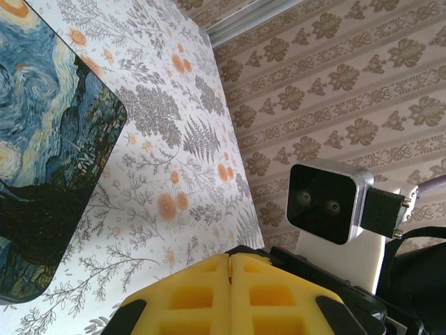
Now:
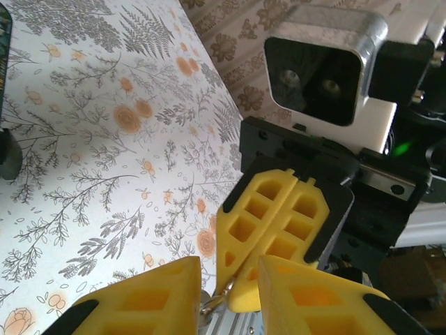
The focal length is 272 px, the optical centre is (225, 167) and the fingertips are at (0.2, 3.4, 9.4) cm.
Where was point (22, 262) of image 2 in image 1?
[36, 324]
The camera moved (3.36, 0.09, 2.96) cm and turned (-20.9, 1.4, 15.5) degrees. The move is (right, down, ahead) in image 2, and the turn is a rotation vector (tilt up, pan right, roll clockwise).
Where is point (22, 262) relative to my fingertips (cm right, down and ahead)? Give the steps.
In image 1: (36, 324)
Lens distortion: small
Without the rotation = (36, 324) rotated by (20.9, -1.4, -15.5) degrees = (85, 250)
Parallax in x = 85 − 22 = 63 px
Pixels from centre = 85 − 225 = -140 px
Depth = (focal length × move right − pixels from centre × move ahead) / parallax = (272 × 3.36 − (-140) × 2.96) / 63 = (913.92 − (-414.4)) / 63 = 1328.32 / 63 = 21.1 cm
Right of the camera ≈ -15.9 cm
Down from the camera ≈ 7.4 cm
Offset = (right, down, depth) − fingertips = (-15.9, 7.4, 21.1) − (0.2, 3.4, 9.4) = (-16.1, 4.0, 11.7) cm
Between the fingers? no
